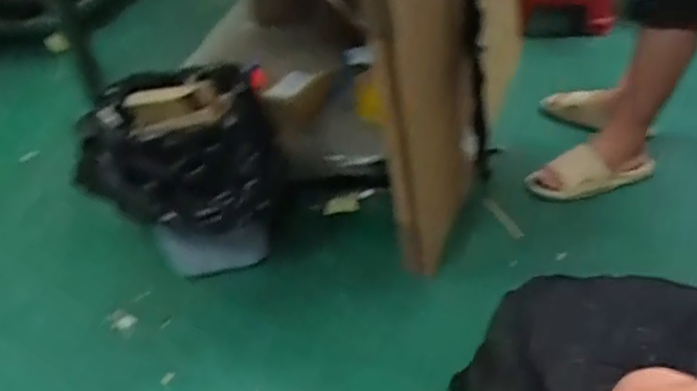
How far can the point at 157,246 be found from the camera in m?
1.441

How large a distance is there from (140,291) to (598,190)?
3.478 ft

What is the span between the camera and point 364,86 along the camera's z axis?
4.896ft

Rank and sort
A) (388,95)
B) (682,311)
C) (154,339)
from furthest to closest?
(388,95), (154,339), (682,311)

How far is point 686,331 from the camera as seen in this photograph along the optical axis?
0.872 metres

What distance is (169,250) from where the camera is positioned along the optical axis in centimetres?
143.6

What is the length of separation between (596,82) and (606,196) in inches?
36.21

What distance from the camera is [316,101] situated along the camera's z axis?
64.39 inches

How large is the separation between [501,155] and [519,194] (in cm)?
19.8

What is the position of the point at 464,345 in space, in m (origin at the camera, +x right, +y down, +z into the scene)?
(0.229, 0.297, 1.289)

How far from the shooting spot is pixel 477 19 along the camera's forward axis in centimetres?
161.9

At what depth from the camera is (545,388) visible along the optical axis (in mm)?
916

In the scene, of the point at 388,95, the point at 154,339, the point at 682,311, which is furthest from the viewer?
the point at 388,95

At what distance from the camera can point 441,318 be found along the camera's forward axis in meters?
1.295

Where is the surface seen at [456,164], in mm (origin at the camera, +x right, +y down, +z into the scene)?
(260, -74, 1562)

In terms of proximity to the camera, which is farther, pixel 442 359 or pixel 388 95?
pixel 388 95

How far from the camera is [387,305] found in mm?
1316

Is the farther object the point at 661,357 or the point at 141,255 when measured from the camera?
the point at 141,255

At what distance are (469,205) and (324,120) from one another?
0.461 m

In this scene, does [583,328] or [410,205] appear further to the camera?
[410,205]

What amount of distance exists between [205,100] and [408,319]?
592mm

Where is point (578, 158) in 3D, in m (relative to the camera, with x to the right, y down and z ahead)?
(0.514, -0.083, 1.455)

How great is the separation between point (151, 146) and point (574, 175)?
0.916 meters
